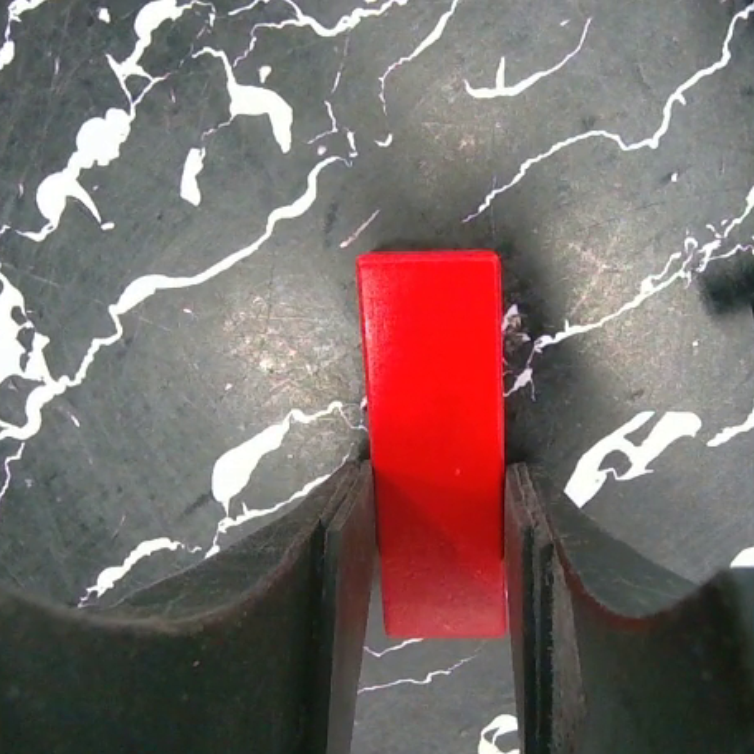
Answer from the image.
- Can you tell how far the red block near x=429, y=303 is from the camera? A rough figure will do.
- approx. 13 centimetres
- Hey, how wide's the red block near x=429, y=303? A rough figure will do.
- approx. 3 centimetres
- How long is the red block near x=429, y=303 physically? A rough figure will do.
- approx. 9 centimetres
